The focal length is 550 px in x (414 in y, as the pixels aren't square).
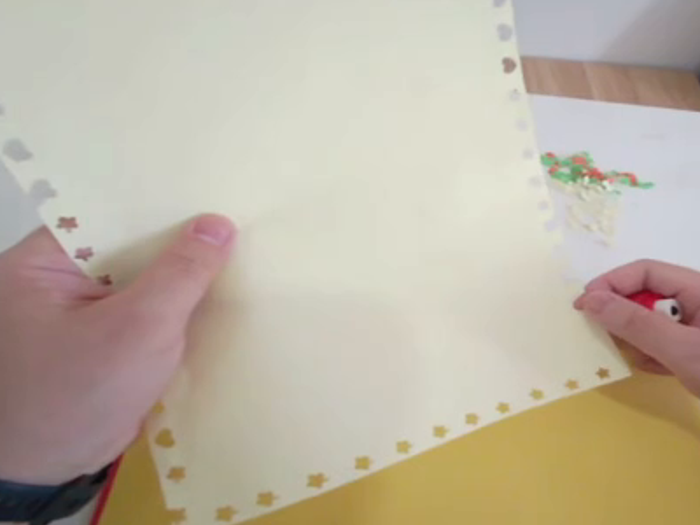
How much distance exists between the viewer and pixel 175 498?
21.6 centimetres

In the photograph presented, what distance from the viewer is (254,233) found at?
245 mm

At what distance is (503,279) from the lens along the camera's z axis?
0.256 metres

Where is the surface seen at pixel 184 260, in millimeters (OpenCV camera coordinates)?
(-62, -1, 230)

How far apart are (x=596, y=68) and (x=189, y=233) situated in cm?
95.5

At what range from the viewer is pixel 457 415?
0.239 meters

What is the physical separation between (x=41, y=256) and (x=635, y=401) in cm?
29.3

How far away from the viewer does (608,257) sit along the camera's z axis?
34.7 cm

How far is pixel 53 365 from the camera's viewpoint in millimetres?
191

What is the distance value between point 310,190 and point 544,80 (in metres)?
0.836

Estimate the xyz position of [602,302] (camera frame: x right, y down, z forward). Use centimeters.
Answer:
(12.2, 2.6, 24.6)

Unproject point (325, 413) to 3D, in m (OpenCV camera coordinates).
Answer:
(-0.009, 0.083, 0.232)

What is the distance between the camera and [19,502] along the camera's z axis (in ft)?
0.646

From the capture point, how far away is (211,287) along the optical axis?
0.783ft

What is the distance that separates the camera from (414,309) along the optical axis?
248 mm
